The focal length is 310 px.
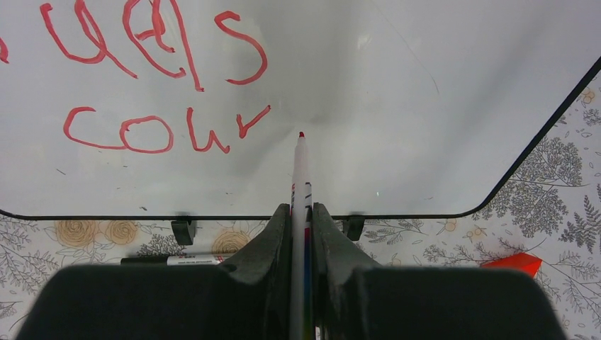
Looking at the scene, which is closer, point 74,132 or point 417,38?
point 417,38

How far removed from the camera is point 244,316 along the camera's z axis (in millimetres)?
52

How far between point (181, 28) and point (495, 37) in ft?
0.51

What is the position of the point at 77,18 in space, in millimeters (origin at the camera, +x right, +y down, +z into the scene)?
(-106, -73, 142)

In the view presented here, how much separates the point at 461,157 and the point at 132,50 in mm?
218

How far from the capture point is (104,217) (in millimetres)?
264

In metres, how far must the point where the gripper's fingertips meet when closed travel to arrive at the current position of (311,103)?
0.07

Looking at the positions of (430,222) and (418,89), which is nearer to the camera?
(418,89)

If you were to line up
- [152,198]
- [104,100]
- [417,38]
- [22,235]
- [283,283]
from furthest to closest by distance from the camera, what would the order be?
1. [22,235]
2. [152,198]
3. [104,100]
4. [417,38]
5. [283,283]

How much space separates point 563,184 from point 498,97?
8.19 inches

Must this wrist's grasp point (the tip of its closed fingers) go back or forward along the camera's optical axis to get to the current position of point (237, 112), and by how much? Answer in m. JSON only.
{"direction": "forward", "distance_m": 0.036}

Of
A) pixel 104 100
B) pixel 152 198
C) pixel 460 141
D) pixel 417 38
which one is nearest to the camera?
pixel 417 38

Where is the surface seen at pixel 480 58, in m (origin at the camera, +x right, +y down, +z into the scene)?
(0.094, -0.062, 0.162)

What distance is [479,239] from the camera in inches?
12.18

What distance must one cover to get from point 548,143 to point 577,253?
0.12 meters

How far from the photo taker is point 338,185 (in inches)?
9.49

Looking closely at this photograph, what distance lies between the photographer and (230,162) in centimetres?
21.7

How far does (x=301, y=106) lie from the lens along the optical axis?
18.3 cm

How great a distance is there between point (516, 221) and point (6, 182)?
17.66 inches

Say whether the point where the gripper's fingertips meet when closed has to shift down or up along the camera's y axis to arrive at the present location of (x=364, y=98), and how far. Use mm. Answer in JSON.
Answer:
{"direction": "up", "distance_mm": 62}

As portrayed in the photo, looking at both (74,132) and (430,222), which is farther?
(430,222)

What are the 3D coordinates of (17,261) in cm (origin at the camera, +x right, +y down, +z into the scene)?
(-26.5, 8.2, 28.2)

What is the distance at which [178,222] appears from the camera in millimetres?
256

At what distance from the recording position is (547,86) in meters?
0.18

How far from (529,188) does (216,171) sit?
30.8 centimetres

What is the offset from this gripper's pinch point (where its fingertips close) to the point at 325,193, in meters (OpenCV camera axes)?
(0.019, -0.003, 0.098)

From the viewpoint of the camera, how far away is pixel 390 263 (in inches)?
12.00
